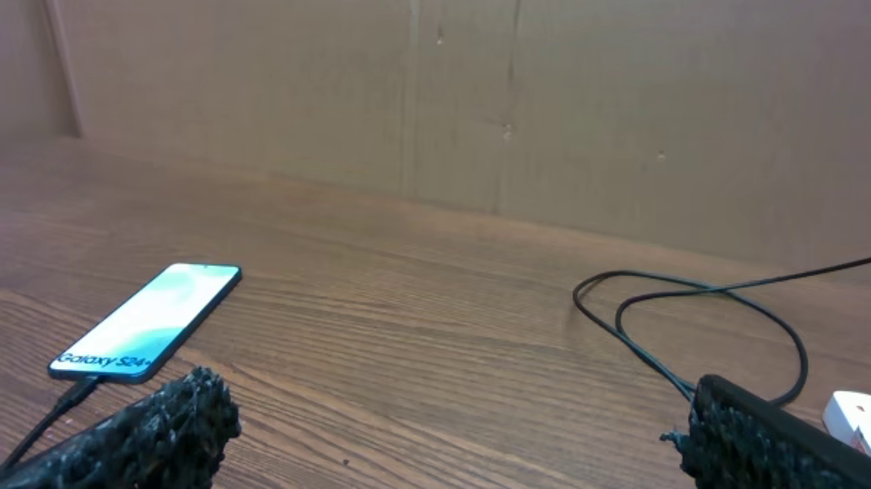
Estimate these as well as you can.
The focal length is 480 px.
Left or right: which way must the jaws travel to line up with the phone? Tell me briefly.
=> Relative to my fingers, the phone is on my left.
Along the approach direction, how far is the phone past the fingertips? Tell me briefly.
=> The approach depth from the fingertips to the phone is about 0.224 meters.
